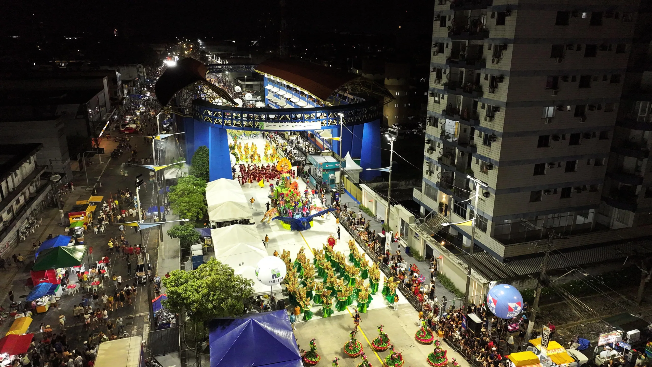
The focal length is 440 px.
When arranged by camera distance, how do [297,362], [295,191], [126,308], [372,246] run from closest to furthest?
[297,362] → [126,308] → [372,246] → [295,191]

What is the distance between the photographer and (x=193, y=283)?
17969 millimetres

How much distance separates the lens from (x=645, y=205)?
26234 mm

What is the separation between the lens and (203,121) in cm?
4003

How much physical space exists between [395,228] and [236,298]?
15.0 m

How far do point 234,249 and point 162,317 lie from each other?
5254mm

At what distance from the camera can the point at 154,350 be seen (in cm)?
1891

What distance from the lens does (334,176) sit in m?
39.0

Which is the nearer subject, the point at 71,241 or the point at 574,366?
the point at 574,366

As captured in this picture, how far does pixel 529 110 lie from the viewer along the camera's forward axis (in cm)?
2377

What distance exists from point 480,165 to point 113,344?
20.8 meters

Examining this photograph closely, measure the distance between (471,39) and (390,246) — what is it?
13595 millimetres

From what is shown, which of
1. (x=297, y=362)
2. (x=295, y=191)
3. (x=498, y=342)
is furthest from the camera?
(x=295, y=191)

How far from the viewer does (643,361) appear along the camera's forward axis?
58.5ft

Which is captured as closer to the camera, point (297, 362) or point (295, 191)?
point (297, 362)

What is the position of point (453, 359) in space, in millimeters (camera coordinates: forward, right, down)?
(18625, 5449, 7503)

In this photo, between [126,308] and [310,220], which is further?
[310,220]

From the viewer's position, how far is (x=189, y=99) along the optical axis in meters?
50.9

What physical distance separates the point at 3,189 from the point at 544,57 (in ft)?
116

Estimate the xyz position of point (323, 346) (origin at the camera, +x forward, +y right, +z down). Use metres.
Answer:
(19.83, -0.11, 7.42)

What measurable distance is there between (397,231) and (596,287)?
38.9 ft

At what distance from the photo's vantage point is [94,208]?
1374 inches

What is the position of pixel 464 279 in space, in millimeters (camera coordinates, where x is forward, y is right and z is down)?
(23438, 7418, 5148)
